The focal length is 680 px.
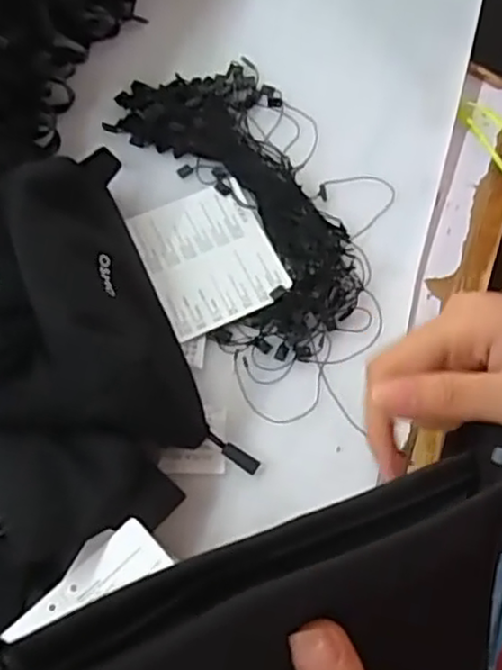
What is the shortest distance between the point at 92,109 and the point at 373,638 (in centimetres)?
43.5

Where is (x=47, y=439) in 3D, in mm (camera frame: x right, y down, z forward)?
(-103, 56, 361)

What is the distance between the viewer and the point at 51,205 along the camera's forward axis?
0.395 metres

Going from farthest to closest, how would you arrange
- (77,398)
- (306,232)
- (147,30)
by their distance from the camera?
(147,30) > (306,232) > (77,398)

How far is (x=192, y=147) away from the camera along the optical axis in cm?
49.3

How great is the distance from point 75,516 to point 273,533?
18.7 centimetres

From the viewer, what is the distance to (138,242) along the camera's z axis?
1.536 ft

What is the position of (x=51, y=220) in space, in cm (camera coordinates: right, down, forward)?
(-10.5, -6.0, 38.8)

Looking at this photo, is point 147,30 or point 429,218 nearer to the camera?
point 429,218

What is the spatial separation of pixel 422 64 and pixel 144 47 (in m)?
0.207

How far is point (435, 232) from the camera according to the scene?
18.46 inches

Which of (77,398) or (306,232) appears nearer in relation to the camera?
(77,398)

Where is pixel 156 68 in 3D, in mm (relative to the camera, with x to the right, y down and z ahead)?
(-65, -193, 524)

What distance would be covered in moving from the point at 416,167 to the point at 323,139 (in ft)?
0.227

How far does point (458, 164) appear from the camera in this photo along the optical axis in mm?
486

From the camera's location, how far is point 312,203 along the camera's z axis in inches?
18.41

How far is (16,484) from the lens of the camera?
345mm

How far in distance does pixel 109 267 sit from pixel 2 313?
6.3 centimetres

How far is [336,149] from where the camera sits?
48.6 cm

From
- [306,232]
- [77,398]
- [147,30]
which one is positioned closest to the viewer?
[77,398]

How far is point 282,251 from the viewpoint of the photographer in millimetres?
459

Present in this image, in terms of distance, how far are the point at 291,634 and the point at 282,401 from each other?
24.1cm

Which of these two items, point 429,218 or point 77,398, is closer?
point 77,398
